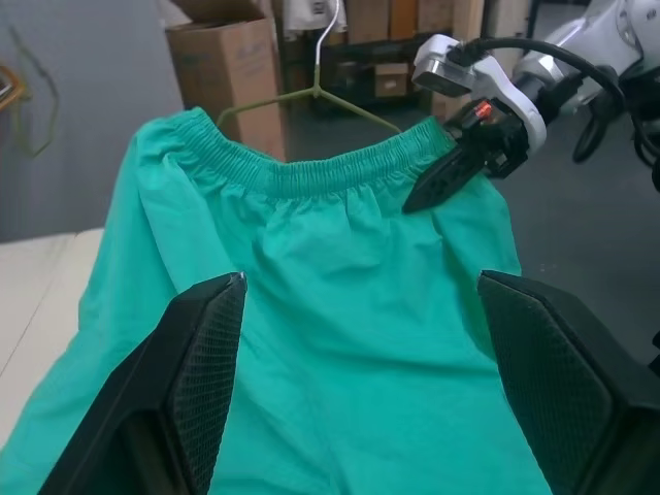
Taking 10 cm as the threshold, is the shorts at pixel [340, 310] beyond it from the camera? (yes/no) Yes
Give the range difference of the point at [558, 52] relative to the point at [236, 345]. Looks like 17.9 cm.
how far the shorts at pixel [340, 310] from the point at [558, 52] About 23.8 cm.
